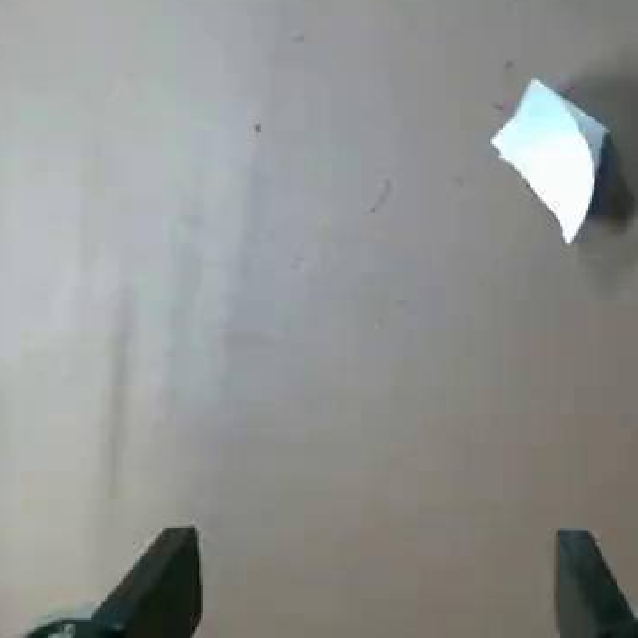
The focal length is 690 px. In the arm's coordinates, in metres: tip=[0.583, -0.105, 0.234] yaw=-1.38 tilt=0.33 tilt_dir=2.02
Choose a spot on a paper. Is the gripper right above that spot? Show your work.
Paper: at (550, 139)
Where the gripper would land: (540, 324)
Offset right in the picture ~ 0.007 m
Offset up in the picture ~ 0.095 m
Picture right, in the arm's axes = (cos(yaw), sin(yaw)) = (cos(-1.38), sin(-1.38)) = (0.190, -0.982)
Picture up, in the arm's axes = (-sin(yaw), cos(yaw)) = (0.982, 0.190)
Move = offset right * picture right + offset up * picture up = 0.007 * (0.190, -0.982) + 0.095 * (0.982, 0.190) = (0.095, 0.011) m
Target = tip + move = (0.583, -0.105) + (0.095, 0.011) = (0.678, -0.094) m
Length of the move = sqrt(0.095**2 + 0.011**2) = 0.096 m
Lined up (within 0.02 m)? 0.096 >= 0.02, so no
